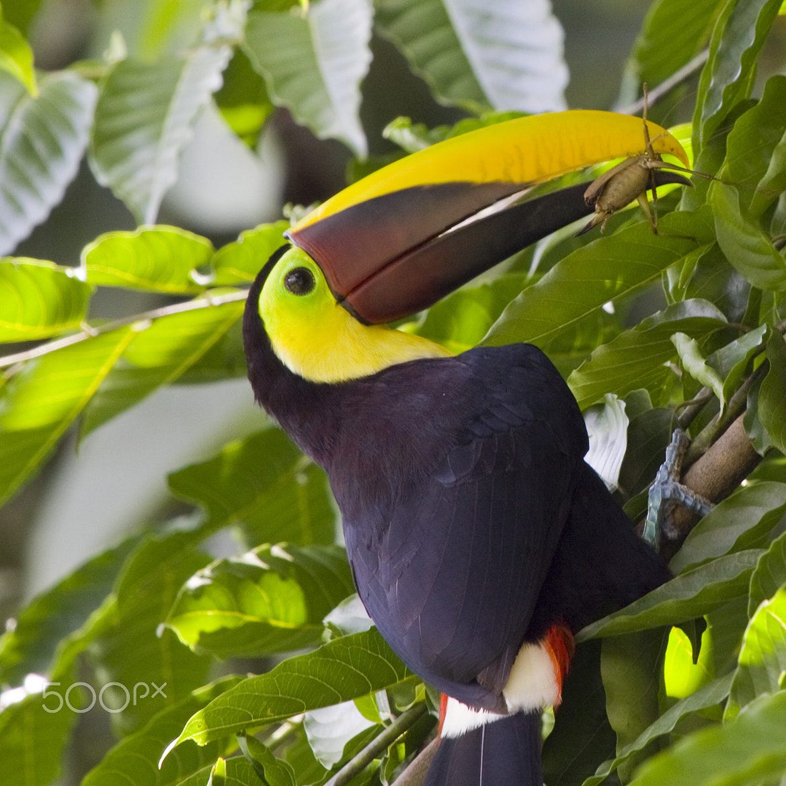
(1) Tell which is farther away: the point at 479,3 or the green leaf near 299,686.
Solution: point at 479,3
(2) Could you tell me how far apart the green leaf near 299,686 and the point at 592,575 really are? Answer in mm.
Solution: 154
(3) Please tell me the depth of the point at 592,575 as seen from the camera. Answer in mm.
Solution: 787
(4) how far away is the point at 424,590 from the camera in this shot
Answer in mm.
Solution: 737
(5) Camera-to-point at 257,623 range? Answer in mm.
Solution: 831
